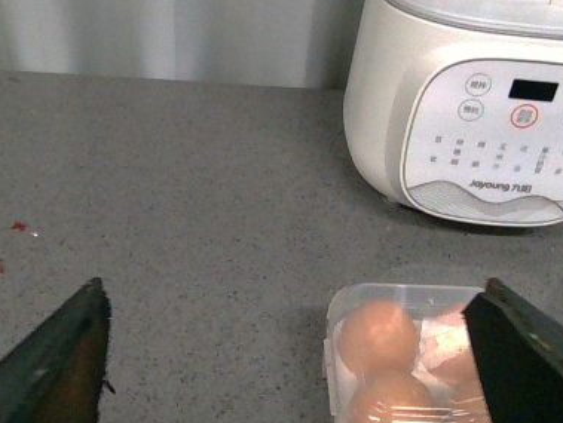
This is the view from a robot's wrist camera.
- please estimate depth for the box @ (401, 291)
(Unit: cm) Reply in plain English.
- Around 32.8 cm.
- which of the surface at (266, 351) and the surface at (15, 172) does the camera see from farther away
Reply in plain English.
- I think the surface at (15, 172).
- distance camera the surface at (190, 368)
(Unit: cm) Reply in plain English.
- 35.1 cm, roughly.
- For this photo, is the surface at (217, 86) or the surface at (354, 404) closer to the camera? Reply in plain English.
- The surface at (354, 404), by the look of it.
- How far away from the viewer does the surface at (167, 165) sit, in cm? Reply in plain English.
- The camera is 52.4 cm from the surface at (167, 165).
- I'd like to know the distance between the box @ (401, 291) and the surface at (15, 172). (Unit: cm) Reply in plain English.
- Estimated: 34.4 cm.
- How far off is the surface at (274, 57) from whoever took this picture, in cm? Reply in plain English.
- About 66.4 cm from the camera.
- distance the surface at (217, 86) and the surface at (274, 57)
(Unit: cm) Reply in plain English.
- About 7.2 cm, straight-line.
